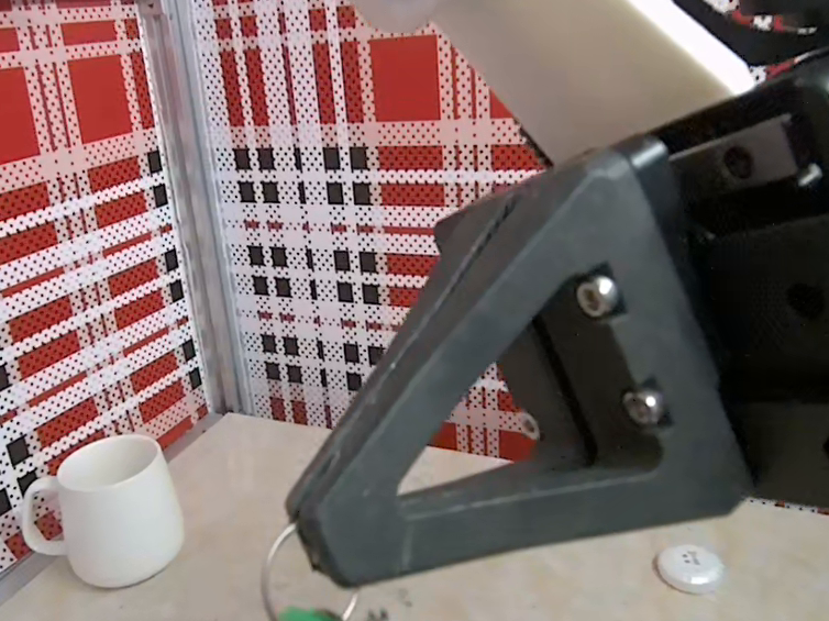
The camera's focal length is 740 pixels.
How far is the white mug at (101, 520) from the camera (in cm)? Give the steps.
Real size ≈ 11.2 cm
Opposite edges: (78, 450), (123, 586)
Apparent size = √((123 − 78)² + (586 − 450)²) = 143 px
Distance = focal length × real size / apparent size = 740 × 11.2 / 143 = 58.0 cm
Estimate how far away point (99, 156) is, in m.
0.726
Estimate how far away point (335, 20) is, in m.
0.704
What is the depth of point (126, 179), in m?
0.764
